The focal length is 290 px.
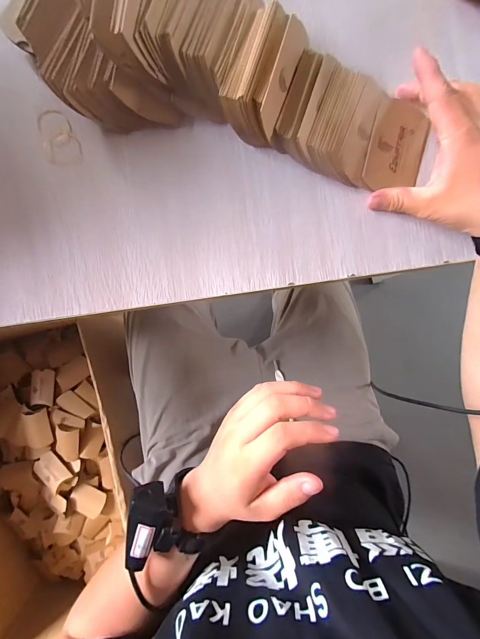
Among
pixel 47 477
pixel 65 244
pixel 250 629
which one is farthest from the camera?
pixel 47 477

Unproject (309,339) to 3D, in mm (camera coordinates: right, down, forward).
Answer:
(121, 35, 509)

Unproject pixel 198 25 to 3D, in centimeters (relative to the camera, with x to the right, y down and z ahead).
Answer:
(-3.4, -24.1, 24.1)

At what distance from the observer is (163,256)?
28.8 centimetres

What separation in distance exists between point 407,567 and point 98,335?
1.772 ft

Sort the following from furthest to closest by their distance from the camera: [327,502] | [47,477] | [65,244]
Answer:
1. [47,477]
2. [327,502]
3. [65,244]

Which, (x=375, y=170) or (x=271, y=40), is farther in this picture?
(x=375, y=170)

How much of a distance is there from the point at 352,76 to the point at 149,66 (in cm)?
18.1

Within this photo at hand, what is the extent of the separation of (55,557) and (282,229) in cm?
91.1

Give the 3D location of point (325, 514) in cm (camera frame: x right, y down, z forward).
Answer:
(12.6, 28.7, 43.2)

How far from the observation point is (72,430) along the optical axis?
0.689m

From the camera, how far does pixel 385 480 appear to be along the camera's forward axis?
448 millimetres

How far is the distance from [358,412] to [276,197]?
35.1cm

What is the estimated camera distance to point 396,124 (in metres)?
0.295

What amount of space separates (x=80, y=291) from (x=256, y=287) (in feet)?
0.561

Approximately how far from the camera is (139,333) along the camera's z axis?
0.481m

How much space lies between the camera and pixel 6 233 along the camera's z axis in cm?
28.3

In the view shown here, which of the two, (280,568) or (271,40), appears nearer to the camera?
(271,40)

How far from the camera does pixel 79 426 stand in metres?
0.692

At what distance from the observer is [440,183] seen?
0.862 feet

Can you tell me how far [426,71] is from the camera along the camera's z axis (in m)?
0.245

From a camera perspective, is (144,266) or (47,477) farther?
(47,477)

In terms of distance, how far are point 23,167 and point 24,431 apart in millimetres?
625
